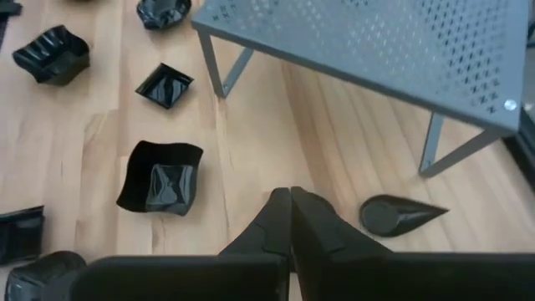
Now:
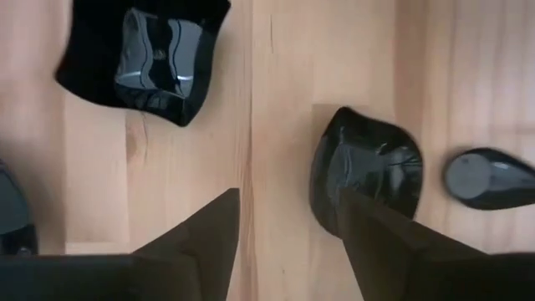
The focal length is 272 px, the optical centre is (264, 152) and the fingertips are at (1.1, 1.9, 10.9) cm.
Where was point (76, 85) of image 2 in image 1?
[127, 204]
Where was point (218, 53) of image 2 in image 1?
[202, 176]
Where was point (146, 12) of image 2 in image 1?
[164, 165]
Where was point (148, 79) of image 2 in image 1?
[165, 198]
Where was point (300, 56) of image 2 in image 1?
[250, 168]
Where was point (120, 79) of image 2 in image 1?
[149, 201]
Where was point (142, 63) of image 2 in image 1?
[162, 191]
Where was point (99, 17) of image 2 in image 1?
[139, 172]
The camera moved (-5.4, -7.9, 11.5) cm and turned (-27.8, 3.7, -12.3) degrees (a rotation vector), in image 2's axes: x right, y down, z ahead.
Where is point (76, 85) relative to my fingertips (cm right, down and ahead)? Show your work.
Match in image 1: (127, 204)
Lens distortion: small
With the camera's turn undone = (127, 204) rotated by (27.8, -3.7, 12.3) degrees = (102, 33)
Disparity in y = 33 - 85 = -52 px
Pixels from centre = 33 - 152 = -119 px
Depth = (focal length * move down - pixels from centre * move ahead) / disparity = (272 * (-7.9) - (-119) * 11.5) / (-52) = (-2148.8 - (-1368.5)) / (-52) = -780.3 / (-52) = 15.0 cm
Right of the camera = (x - centre x) * depth / focal length = (76 - 264) * 15.0 / 272 = -10.4 cm
Down from the camera = (y - centre y) * depth / focal length = (85 - 152) * 15.0 / 272 = -3.7 cm
Offset = (right, down, depth) - fingertips = (-10.4, -3.7, 15.0) - (1.1, 1.9, 10.9) = (-11.5, -5.6, 4.1) cm
Would closing now pinch that exact spot? no
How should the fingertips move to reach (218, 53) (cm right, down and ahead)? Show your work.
Match in image 1: (202, 176)
Lens distortion: small
With the camera's turn undone = (202, 176) rotated by (27.8, -3.7, 12.3) degrees = (188, 20)
Disparity in y = 20 - 53 = -33 px
Pixels from centre = 20 - 152 = -132 px
Depth = (focal length * move down - pixels from centre * move ahead) / disparity = (272 * (-7.9) - (-132) * 11.5) / (-33) = (-2148.8 - (-1518)) / (-33) = -630.8 / (-33) = 19.1 cm
Right of the camera = (x - centre x) * depth / focal length = (218 - 264) * 19.1 / 272 = -3.2 cm
Down from the camera = (y - centre y) * depth / focal length = (53 - 152) * 19.1 / 272 = -7.0 cm
Offset = (right, down, depth) - fingertips = (-3.2, -7.0, 19.1) - (1.1, 1.9, 10.9) = (-4.3, -8.9, 8.2) cm
Would closing now pinch that exact spot? no
